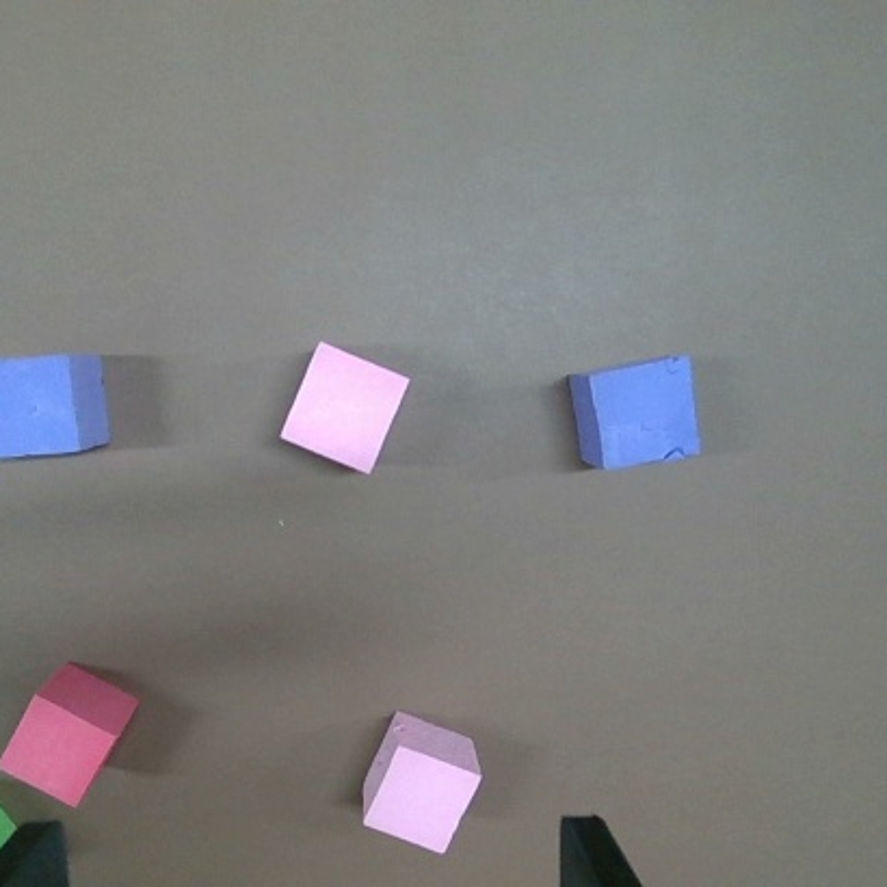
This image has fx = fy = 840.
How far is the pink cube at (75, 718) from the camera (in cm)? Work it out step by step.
Real span ≈ 8.1 cm
Opposite edges: (39, 788), (98, 677)
Span in pixels = √((98 − 39)² + (788 − 677)²) = 126 px
Depth = focal length × real span / span in pixels = 840 × 8.1 / 126 = 54.0 cm
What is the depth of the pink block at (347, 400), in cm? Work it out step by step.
Real span ≈ 6.1 cm
Opposite edges: (325, 454), (364, 361)
Span in pixels = √((364 − 325)² + (454 − 361)²) = 101 px
Depth = focal length × real span / span in pixels = 840 × 6.1 / 101 = 50.7 cm
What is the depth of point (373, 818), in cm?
55.0
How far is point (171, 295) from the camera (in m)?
0.550
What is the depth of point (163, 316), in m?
0.552
